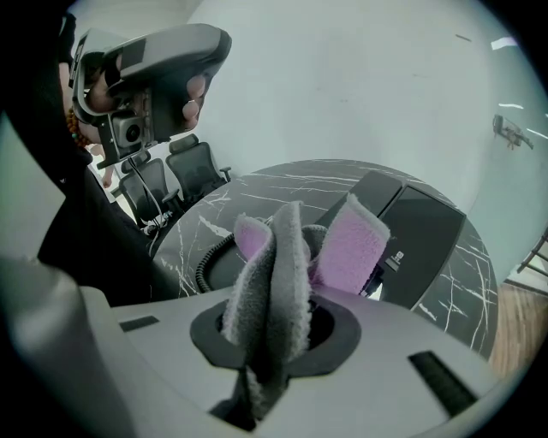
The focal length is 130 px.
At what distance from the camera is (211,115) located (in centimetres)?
104.4

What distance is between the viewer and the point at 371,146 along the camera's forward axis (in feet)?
1.74

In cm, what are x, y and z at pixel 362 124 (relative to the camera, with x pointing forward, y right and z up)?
(49.6, 42.8, 46.8)

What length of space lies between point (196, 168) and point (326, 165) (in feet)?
4.66

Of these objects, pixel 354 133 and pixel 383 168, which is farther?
pixel 354 133

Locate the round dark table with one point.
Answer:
(258, 190)

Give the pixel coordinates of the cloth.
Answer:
(279, 248)

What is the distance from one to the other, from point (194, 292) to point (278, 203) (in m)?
0.25

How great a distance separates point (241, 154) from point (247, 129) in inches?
9.95

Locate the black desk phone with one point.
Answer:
[419, 236]

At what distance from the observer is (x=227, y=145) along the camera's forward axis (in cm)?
115.3

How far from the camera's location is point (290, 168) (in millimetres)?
538

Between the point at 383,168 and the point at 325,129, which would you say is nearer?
the point at 383,168

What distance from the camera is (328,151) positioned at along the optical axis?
0.68 m

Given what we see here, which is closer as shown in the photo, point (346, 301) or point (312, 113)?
point (346, 301)

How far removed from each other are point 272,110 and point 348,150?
1.827 feet

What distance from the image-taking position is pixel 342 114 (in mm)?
525

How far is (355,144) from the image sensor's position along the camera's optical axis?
0.57m

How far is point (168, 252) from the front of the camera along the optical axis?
23.5 centimetres

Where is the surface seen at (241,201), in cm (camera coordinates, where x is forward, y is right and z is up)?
(35.6, -10.0, 4.5)
